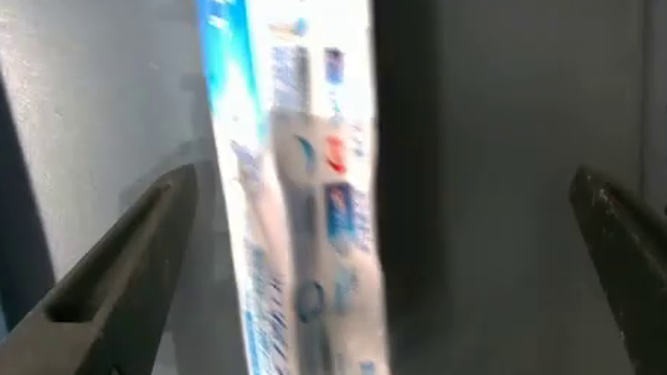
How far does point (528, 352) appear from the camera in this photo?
0.213 meters

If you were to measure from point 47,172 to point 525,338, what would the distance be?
19.6 centimetres

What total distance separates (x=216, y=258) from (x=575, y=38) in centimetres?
17.5

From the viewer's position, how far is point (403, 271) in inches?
7.36

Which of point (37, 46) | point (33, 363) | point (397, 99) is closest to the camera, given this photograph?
point (33, 363)

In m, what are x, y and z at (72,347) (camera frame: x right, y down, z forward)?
(-0.040, 0.024, 0.073)

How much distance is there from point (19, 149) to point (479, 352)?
183 mm

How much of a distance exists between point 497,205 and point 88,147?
153mm

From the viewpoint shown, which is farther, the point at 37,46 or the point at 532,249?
the point at 532,249

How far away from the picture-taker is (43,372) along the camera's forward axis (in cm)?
6.9

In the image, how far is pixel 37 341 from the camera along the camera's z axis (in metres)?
0.074

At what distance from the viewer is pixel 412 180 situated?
0.187 meters

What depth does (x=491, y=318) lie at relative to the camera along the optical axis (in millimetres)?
203

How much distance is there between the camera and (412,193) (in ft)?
0.614

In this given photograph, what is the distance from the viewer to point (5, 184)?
134mm

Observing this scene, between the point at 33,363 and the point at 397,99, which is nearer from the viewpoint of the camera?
the point at 33,363

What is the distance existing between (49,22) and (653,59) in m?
0.238

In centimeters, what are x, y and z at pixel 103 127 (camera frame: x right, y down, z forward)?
(-6.6, -1.7, 14.1)

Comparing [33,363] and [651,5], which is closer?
[33,363]

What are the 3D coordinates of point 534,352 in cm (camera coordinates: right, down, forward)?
(9.1, 7.5, 21.4)

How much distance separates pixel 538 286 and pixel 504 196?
0.045 m

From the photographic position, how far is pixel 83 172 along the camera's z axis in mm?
139

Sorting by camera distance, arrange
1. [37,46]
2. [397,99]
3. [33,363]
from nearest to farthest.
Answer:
[33,363] < [37,46] < [397,99]
